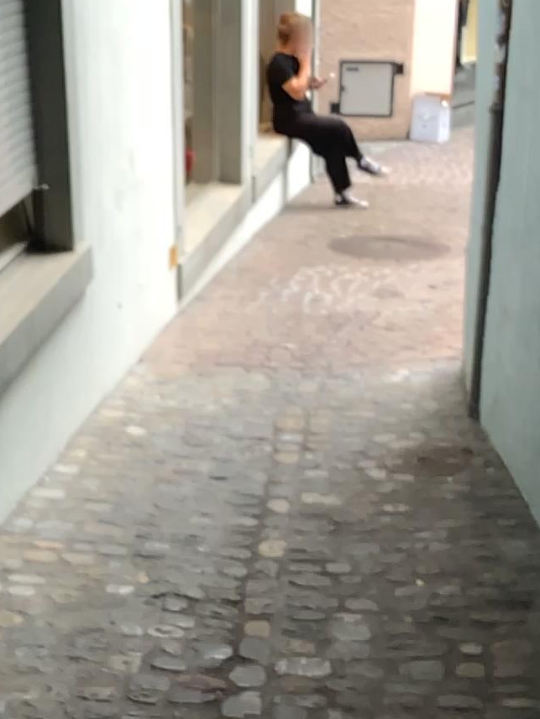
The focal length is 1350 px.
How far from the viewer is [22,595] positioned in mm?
3489

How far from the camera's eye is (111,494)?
4.22m

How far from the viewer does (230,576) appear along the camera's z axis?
3.67m

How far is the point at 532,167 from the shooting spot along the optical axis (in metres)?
4.10

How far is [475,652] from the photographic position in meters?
3.25

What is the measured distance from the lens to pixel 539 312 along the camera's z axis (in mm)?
4038

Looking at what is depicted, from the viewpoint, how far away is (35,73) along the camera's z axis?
14.5 feet

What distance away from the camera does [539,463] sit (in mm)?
3999
